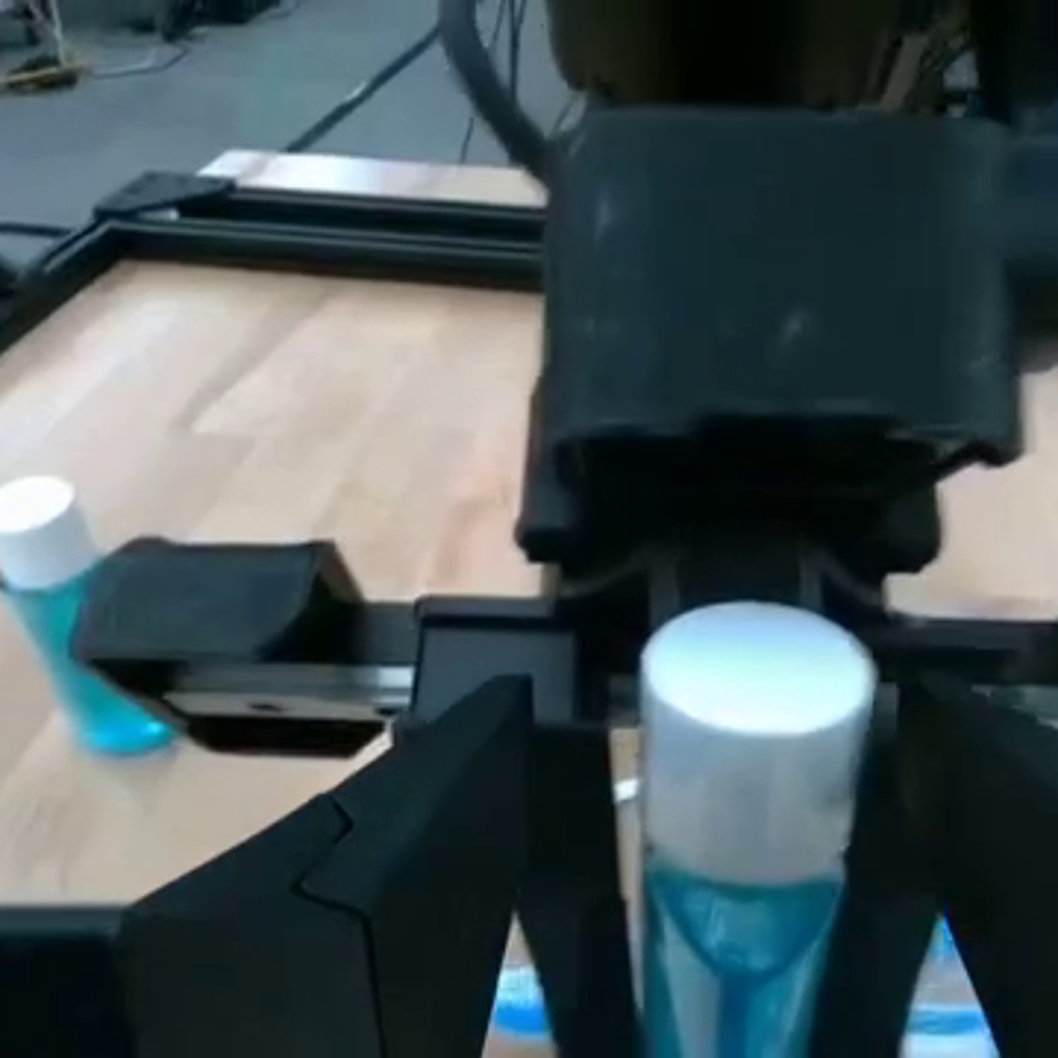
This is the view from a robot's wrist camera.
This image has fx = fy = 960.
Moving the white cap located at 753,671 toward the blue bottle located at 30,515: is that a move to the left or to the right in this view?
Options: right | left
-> left
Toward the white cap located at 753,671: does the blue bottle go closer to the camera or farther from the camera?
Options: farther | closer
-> closer
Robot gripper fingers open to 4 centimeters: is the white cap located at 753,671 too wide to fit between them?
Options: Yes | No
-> No
